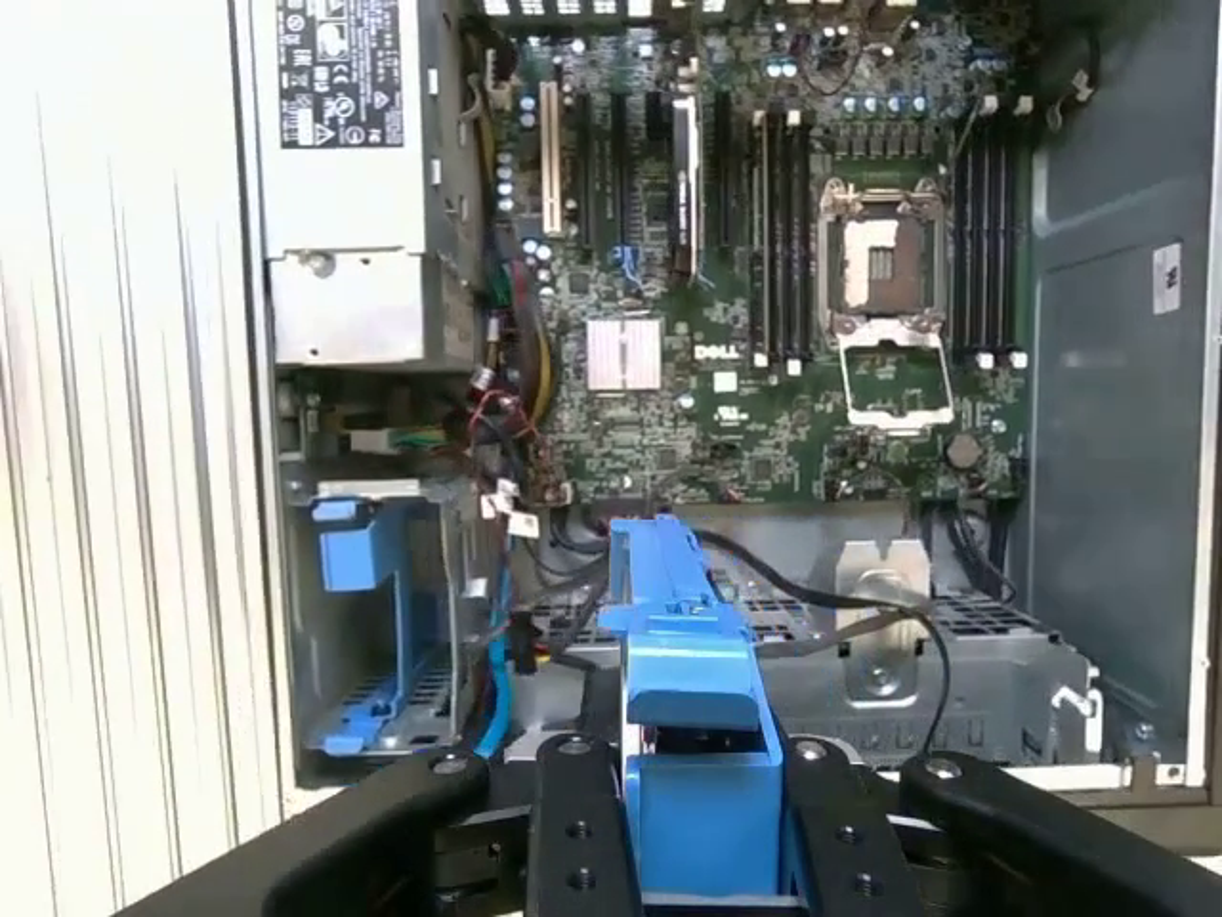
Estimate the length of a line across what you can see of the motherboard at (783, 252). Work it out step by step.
True span ≈ 31.3 cm
Opposite edges: (513, 258), (1025, 248)
Apparent span = √((1025 − 513)² + (258 − 248)²) = 512 px
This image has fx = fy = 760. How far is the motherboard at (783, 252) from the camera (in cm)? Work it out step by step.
Depth = focal length × true span ÷ apparent span = 760 × 31.3 ÷ 512 = 46.5 cm
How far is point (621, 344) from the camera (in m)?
0.46
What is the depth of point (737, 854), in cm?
10.4
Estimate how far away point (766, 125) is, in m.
0.45
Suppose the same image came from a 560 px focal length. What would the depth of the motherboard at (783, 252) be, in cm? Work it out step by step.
Depth = focal length × true span ÷ apparent span = 560 × 31.3 ÷ 512 = 34.2 cm
